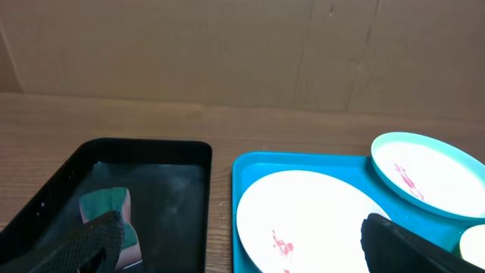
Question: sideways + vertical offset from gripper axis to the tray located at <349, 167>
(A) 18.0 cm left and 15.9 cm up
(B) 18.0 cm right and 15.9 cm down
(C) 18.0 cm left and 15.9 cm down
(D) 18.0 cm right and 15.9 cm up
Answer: B

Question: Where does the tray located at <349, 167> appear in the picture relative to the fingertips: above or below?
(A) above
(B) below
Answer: A

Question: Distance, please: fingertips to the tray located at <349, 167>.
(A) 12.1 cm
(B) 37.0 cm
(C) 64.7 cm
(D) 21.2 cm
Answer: B

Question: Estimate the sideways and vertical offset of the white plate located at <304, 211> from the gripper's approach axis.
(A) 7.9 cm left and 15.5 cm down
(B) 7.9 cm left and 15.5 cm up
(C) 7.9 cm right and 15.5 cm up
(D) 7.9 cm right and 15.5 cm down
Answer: D

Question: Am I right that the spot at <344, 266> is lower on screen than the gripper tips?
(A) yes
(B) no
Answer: A

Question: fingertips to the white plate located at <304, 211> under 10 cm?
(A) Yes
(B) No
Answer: B

